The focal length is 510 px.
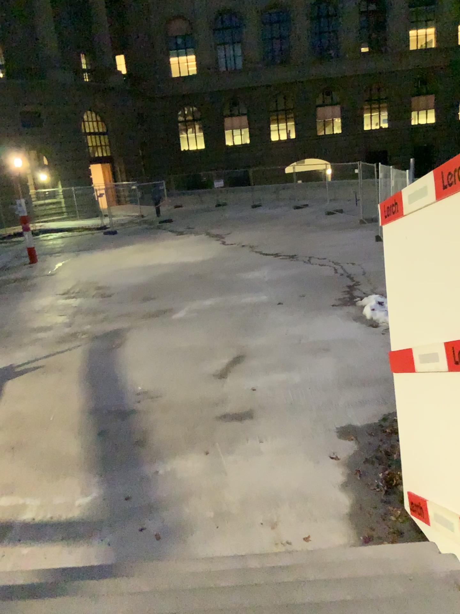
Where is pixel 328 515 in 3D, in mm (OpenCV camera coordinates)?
(694, 1504, 3568)

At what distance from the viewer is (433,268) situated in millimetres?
2742

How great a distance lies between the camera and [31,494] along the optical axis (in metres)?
4.12

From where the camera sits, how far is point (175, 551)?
3.20m

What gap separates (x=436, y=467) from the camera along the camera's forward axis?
291cm

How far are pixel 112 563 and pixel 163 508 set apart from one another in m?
0.89

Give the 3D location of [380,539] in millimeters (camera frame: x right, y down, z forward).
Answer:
(943, 1483, 3166)

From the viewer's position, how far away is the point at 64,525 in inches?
147

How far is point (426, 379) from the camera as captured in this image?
2893mm

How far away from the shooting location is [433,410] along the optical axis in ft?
9.47

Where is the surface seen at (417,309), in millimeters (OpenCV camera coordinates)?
(1057, 51, 2871)

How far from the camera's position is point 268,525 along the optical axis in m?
3.54

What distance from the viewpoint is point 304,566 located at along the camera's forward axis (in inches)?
108

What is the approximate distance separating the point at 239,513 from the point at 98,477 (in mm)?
1320
